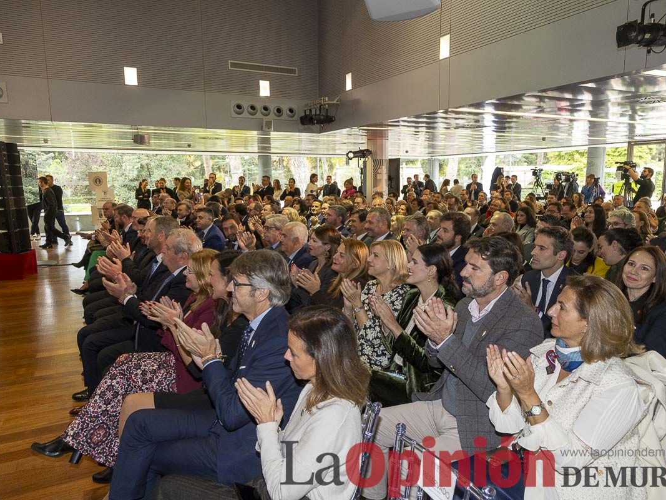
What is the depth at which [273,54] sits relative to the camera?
42.5 feet

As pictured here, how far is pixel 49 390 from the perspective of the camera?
13.0ft

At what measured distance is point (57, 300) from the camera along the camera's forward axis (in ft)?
22.8

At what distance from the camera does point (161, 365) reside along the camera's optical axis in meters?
2.94

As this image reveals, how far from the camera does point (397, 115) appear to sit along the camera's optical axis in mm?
10105

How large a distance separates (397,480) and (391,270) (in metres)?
1.73

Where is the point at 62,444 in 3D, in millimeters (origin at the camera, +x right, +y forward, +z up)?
(-1720, 3082, -1236)

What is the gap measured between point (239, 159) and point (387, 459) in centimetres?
1698

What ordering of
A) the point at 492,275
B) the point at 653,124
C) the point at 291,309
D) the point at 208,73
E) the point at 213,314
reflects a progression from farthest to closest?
1. the point at 208,73
2. the point at 653,124
3. the point at 291,309
4. the point at 213,314
5. the point at 492,275

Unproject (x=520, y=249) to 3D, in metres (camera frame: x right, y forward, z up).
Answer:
(1.67, 4.18, 0.00)

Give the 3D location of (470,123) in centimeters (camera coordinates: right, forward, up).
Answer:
(310, 1067, 285)

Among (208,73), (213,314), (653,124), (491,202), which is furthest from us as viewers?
(208,73)

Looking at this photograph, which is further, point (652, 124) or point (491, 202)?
point (652, 124)

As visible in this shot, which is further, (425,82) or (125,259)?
(425,82)

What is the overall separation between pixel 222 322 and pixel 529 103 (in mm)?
7164

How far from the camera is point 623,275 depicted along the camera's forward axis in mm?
2728

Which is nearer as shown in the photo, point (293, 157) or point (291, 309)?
point (291, 309)

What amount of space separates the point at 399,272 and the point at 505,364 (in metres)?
1.52

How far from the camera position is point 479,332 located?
222 cm

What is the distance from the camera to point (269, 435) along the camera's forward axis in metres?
1.63

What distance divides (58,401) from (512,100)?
7352mm

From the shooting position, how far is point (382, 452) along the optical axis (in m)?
2.04

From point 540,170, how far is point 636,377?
13976 millimetres
